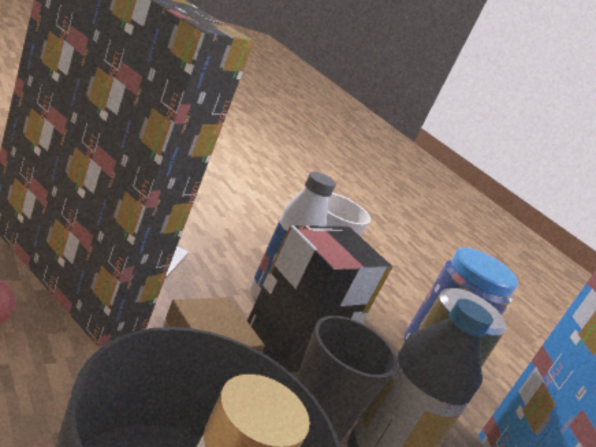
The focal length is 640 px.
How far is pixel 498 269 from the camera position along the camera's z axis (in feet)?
2.295

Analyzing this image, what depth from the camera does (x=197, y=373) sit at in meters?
0.466

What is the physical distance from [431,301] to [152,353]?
363 millimetres

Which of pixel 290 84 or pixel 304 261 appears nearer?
pixel 304 261

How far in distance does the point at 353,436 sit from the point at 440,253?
532 mm

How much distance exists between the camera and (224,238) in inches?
31.04

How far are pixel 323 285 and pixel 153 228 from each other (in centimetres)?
15.7

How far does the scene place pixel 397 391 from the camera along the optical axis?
510 mm

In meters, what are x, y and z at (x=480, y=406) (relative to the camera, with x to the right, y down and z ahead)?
(0.193, 0.195, 0.695)

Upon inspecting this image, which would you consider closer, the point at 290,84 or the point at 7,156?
the point at 7,156

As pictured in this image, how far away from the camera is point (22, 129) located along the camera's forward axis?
0.563 metres

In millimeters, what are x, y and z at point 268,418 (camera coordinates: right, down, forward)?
(-9, 61, 200)

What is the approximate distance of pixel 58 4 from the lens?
51.1cm

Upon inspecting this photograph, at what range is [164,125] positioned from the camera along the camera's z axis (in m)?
0.454

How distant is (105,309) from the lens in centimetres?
52.0

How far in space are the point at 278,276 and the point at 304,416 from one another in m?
0.398

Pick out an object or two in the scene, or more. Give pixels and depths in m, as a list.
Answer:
- cup [341, 380]: 0.479 m
- bottle [421, 398]: 0.497 m
- box [110, 134]: 0.491 m
